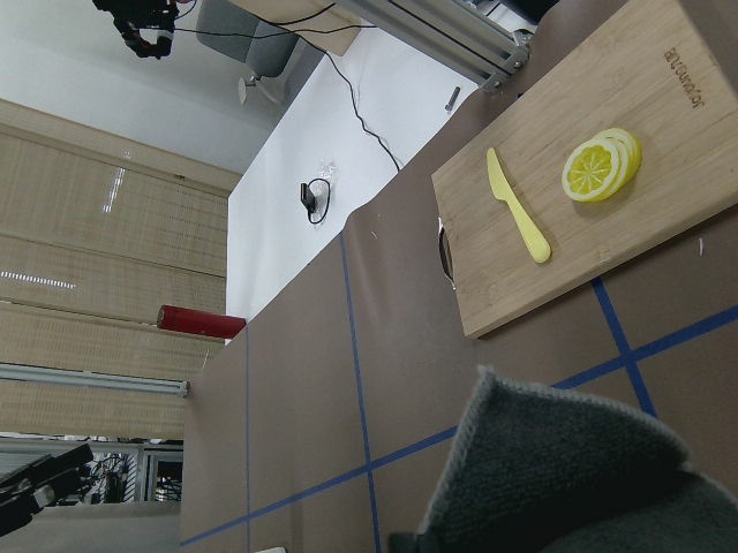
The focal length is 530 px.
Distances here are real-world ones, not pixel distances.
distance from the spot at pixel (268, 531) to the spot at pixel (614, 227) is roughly 77.7 centimetres
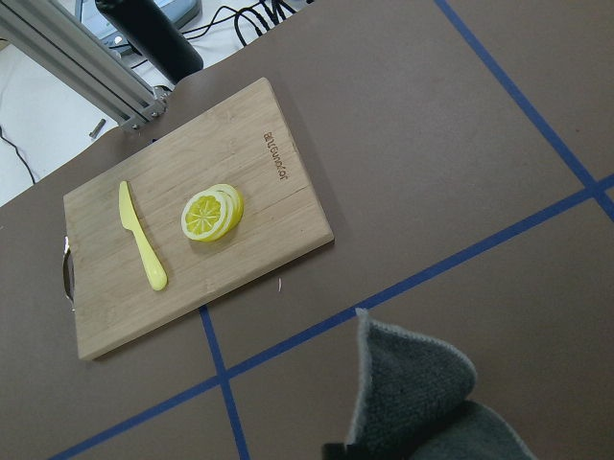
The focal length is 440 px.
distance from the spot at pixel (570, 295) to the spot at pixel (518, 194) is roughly 10.0 centimetres
